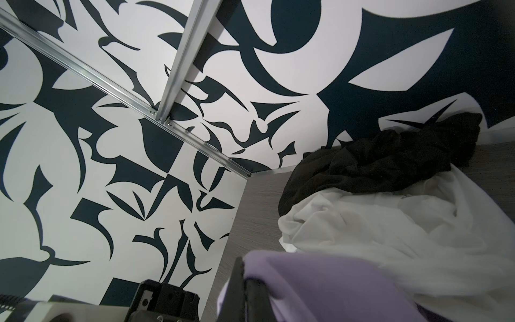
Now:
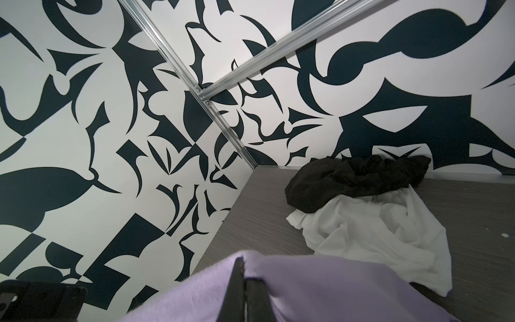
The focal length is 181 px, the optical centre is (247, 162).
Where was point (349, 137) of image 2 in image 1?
[341, 115]
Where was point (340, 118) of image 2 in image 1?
[319, 95]
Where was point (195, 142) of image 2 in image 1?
[167, 173]
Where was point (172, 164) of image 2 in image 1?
[146, 207]
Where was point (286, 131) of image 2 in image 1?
[262, 130]
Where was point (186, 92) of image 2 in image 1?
[141, 120]
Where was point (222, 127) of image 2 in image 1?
[196, 145]
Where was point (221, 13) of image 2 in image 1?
[117, 11]
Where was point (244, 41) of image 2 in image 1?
[160, 37]
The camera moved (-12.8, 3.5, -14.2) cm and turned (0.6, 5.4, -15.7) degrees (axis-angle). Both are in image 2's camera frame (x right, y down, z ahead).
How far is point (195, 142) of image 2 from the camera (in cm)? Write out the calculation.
Match in image 1: (167, 173)
Lens distortion: small
Corrected for the turn = (167, 173) rotated by (-0.6, -5.4, 15.7) degrees = (146, 150)
Parallax in x = 146 - 195 = -49 px
Pixels from centre = 146 - 247 = -101 px
Depth = (focal length * move right - pixels from centre * move ahead) / parallax = (181 * (-12.8) - (-101) * (-14.2)) / (-49) = (-2316.8 - 1434.2) / (-49) = -3751 / (-49) = 76.6 cm
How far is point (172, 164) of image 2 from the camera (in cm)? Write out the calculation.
Match in image 1: (146, 207)
Lens distortion: small
Corrected for the turn = (146, 207) rotated by (-0.6, -5.4, 15.7) degrees = (113, 179)
Parallax in x = 113 - 172 = -59 px
Pixels from centre = 113 - 247 = -134 px
Depth = (focal length * move right - pixels from centre * move ahead) / parallax = (181 * (-12.8) - (-134) * (-14.2)) / (-59) = (-2316.8 - 1902.8) / (-59) = -4219.6 / (-59) = 71.5 cm
